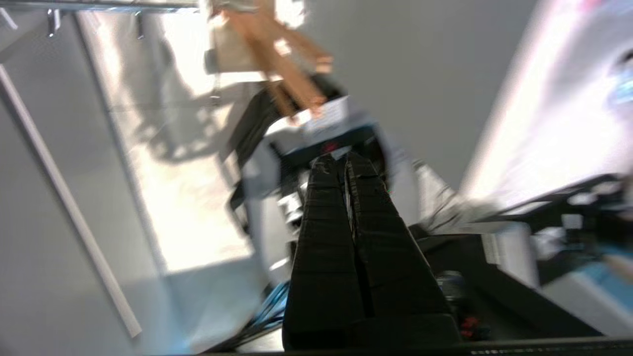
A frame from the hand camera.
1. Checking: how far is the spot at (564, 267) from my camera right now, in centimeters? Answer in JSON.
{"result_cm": 53.3}
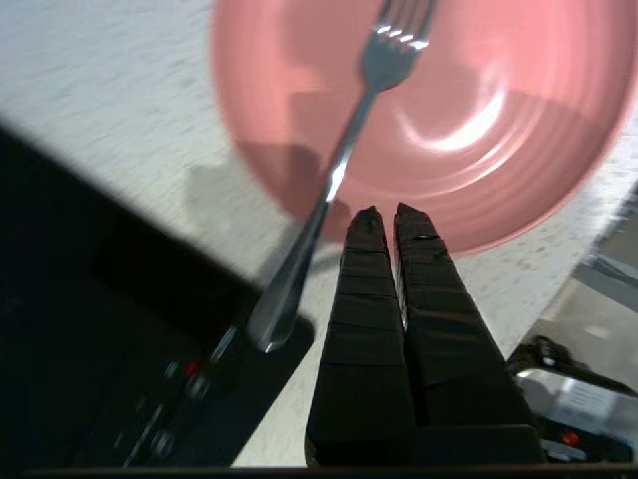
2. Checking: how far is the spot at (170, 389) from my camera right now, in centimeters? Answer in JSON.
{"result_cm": 27.5}
